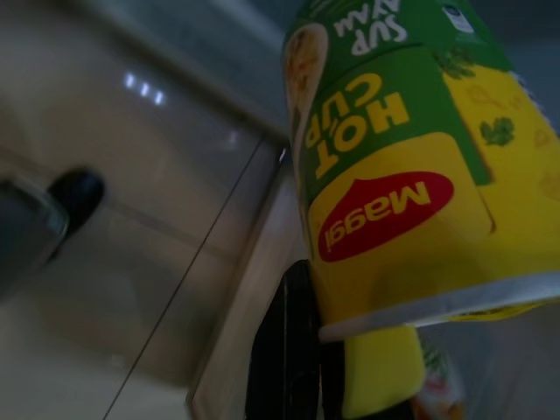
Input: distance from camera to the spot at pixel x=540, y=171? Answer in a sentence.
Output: Measured from the camera, the spot at pixel x=540, y=171 is 6.8 centimetres away.
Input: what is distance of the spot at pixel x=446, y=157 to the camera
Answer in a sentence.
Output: The range from the camera to the spot at pixel x=446, y=157 is 6.8 centimetres.
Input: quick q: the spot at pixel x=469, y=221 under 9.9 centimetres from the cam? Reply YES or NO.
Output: YES
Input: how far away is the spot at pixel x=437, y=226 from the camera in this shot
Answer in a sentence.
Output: The spot at pixel x=437, y=226 appears at a camera distance of 6.6 centimetres.
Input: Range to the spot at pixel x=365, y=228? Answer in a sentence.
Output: The depth at the spot at pixel x=365, y=228 is 7.0 centimetres.
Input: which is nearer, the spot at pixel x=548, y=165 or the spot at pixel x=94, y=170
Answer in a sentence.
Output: Measured from the camera, the closer of the spot at pixel x=548, y=165 and the spot at pixel x=94, y=170 is the spot at pixel x=548, y=165.
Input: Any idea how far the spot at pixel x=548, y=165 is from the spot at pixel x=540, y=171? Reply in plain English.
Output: Straight-line distance, the spot at pixel x=548, y=165 to the spot at pixel x=540, y=171: 0.3 centimetres.
